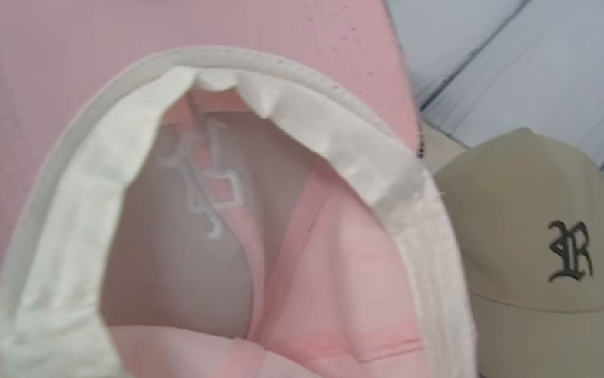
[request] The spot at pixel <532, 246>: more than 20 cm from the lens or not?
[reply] Yes
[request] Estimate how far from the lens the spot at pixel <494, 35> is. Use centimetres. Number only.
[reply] 58.4
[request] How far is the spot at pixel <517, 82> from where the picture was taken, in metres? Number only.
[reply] 0.569
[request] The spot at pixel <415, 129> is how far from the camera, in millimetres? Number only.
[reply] 235
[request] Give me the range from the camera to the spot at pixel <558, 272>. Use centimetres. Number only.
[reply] 36.4
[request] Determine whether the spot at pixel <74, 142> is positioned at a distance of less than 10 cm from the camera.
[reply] No
